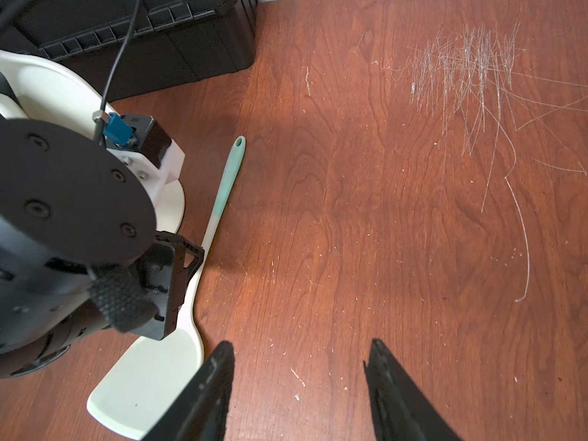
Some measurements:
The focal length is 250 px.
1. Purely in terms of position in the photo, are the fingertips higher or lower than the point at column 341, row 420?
higher
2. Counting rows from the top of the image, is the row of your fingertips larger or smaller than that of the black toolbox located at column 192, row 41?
larger
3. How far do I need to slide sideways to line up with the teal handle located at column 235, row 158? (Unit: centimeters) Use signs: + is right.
-9.0
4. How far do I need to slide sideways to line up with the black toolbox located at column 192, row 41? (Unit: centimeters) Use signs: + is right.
-15.5
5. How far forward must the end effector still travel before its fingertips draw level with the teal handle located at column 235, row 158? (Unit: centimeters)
26.4
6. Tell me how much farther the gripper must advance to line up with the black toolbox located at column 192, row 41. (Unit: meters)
0.351
